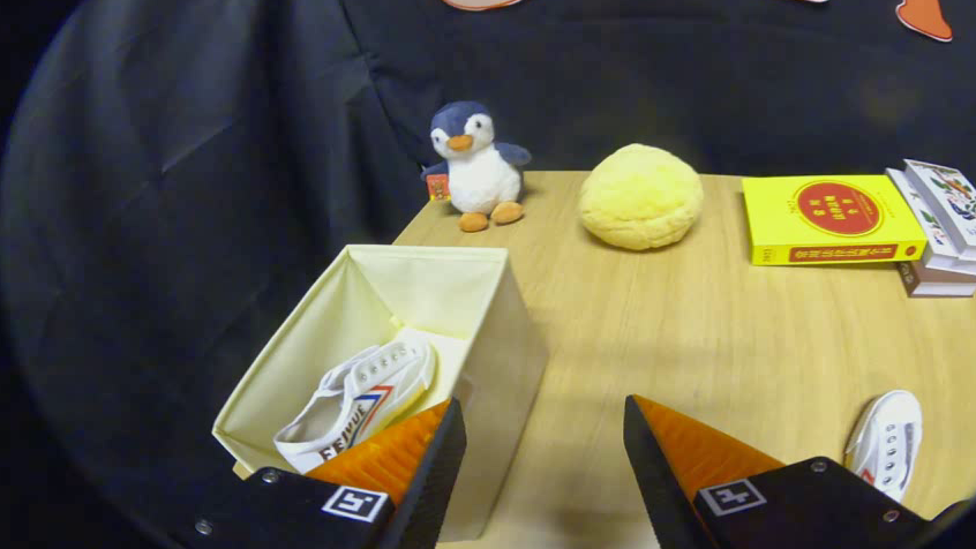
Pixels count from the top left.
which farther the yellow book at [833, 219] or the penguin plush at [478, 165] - The penguin plush
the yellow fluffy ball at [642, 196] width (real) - 16 cm
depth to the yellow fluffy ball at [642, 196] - 44 cm
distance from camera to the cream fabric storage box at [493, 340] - 26 cm
